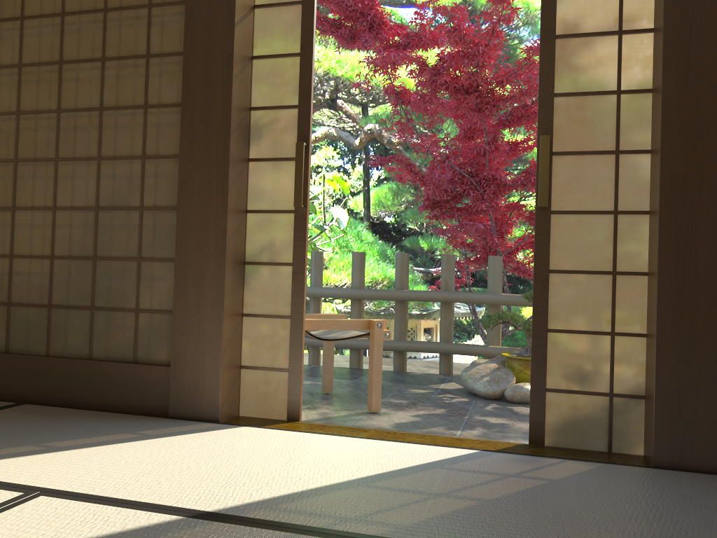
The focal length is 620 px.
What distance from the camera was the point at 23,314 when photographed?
126 inches

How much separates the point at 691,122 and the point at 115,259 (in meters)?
2.59

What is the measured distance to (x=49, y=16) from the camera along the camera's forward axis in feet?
10.5

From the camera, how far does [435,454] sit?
237cm

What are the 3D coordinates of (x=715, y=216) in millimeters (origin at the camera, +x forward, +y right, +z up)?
(2284, 1315, 194)

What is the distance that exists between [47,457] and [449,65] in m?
4.16

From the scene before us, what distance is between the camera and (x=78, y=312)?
3.11 m

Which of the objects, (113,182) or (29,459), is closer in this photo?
(29,459)

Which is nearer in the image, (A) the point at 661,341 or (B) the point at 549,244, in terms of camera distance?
(A) the point at 661,341

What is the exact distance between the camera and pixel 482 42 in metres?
4.90

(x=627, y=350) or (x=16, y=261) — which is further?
(x=16, y=261)

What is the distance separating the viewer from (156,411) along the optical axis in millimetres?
2925

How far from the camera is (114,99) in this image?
10.2 ft

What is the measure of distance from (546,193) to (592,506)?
126cm

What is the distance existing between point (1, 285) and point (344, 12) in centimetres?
427

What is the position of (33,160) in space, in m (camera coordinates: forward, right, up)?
(3.20, -1.67, 0.56)

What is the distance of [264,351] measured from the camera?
2961mm

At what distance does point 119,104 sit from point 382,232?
238 inches

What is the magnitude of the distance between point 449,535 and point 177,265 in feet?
5.90

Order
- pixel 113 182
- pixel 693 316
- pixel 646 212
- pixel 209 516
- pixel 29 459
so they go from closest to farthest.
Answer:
pixel 209 516, pixel 29 459, pixel 693 316, pixel 646 212, pixel 113 182

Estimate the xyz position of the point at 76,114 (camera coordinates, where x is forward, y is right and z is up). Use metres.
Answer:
(3.15, -1.43, 0.78)

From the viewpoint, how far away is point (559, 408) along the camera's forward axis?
2.60 m

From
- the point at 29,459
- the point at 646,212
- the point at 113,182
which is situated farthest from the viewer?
the point at 113,182
